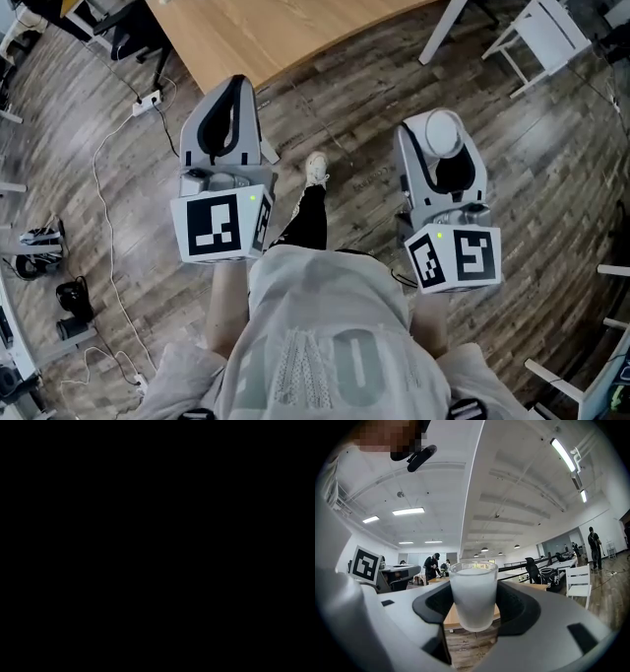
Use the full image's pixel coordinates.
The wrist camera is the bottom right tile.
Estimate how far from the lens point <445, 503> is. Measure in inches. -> 111.6 in.
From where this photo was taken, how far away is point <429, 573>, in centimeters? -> 217.3 cm.
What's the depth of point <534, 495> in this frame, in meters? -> 2.343 m.
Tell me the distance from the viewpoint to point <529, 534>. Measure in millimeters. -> 5655 mm.
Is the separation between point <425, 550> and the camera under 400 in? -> Yes.
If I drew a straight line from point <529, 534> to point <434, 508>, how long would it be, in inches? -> 287.0 in.
